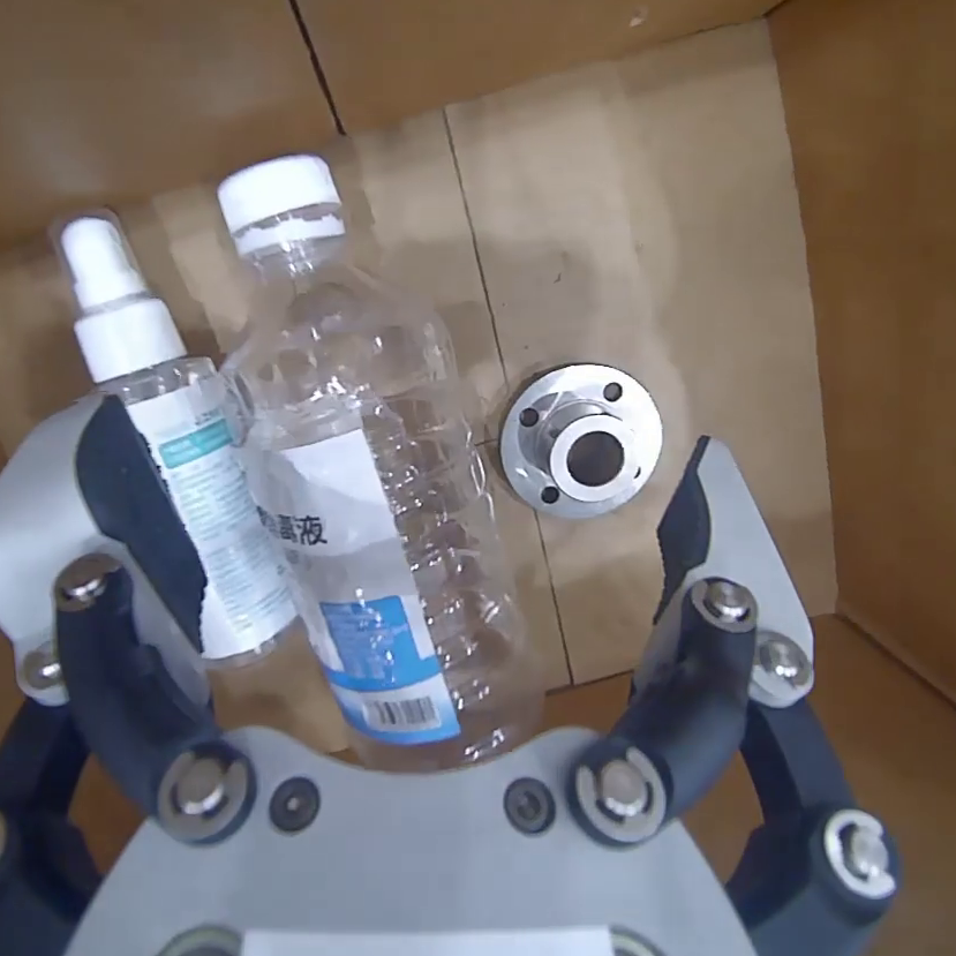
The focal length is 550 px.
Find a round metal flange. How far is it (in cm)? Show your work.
Location: (584, 434)
Opposite edges: (501, 441), (661, 441)
Span in pixels = 661 - 501 = 160 px
Real span ≈ 5.5 cm
Distance from the camera = focal length * real span / span in pixels = 550 * 5.5 / 160 = 18.9 cm
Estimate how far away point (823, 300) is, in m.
0.19
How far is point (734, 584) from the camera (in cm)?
8.7
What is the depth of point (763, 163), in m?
0.18
